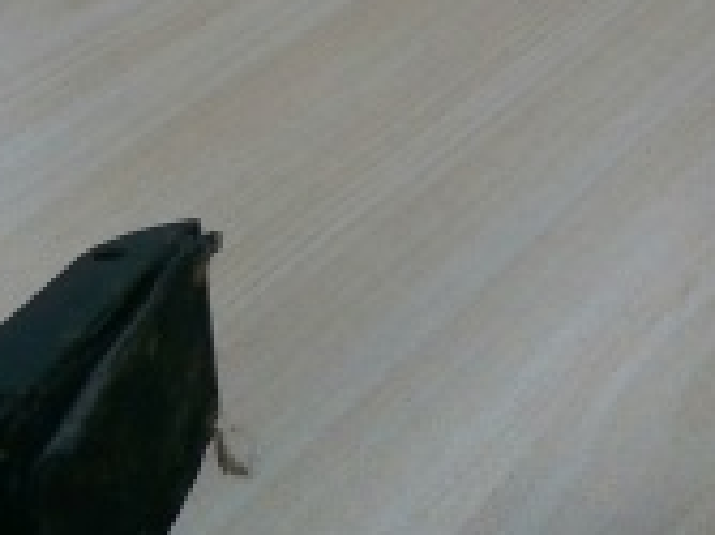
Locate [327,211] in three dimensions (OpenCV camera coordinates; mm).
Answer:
(-5, -11, 185)

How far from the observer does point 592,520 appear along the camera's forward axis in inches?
5.58

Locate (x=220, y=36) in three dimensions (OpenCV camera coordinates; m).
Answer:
(-0.031, -0.054, 0.222)

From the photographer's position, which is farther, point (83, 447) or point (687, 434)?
point (687, 434)

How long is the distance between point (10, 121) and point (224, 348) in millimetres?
82

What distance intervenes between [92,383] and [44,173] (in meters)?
0.136

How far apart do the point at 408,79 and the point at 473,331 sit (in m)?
0.067

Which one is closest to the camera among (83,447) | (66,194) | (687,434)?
(83,447)

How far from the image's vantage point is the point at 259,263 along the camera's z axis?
18.1 centimetres

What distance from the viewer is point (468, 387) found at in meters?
0.158

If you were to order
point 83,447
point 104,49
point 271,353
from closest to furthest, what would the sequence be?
point 83,447 < point 271,353 < point 104,49

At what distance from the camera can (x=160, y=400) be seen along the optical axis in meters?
0.088

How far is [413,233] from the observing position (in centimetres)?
17.9

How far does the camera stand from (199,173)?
19.6 cm

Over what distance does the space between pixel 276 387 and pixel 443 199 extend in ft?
0.162

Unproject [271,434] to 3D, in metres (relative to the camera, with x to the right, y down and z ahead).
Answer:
(-0.013, 0.027, 0.159)

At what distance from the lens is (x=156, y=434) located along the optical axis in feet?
0.287

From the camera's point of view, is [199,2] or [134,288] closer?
[134,288]

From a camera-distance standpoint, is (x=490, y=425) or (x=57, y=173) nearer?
(x=490, y=425)

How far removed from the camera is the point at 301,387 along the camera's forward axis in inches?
6.43

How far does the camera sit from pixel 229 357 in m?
0.169

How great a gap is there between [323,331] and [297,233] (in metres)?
0.024
